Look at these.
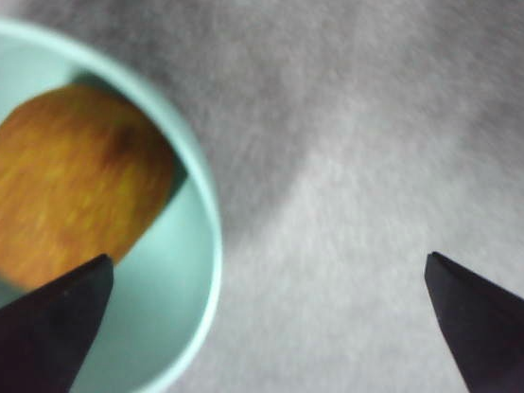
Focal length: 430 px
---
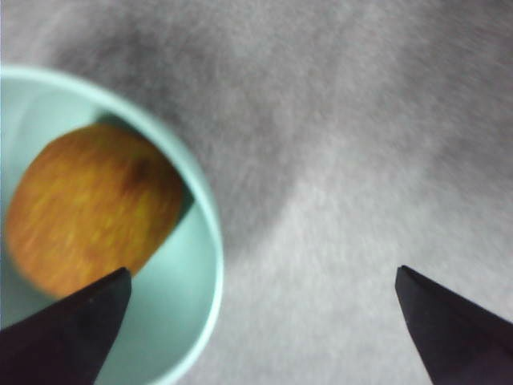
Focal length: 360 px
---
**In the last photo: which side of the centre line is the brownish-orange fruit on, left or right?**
left

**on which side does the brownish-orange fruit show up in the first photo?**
left

